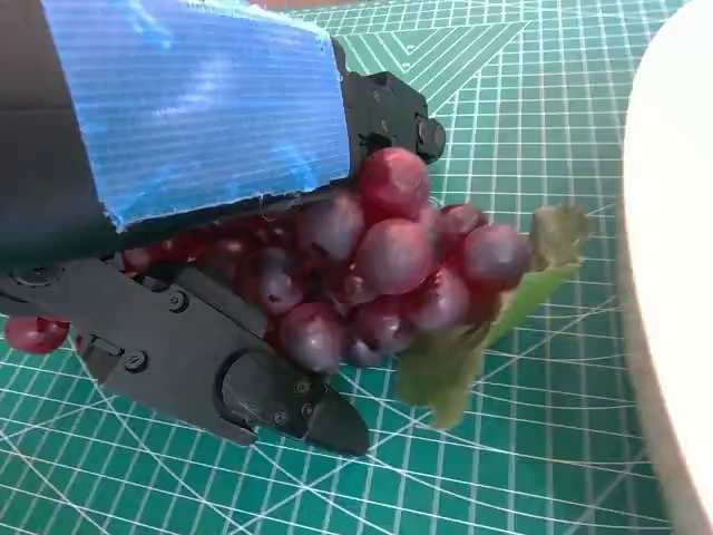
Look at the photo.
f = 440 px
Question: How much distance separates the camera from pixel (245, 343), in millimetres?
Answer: 92 mm.

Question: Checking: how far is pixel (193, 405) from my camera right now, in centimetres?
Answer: 8.5 cm.

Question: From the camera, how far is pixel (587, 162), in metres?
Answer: 0.177 m.

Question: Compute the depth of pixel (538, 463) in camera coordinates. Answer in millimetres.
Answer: 116 mm.

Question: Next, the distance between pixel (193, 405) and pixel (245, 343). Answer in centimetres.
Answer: 1.6 cm.

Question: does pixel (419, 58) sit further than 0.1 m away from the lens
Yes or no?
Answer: Yes.

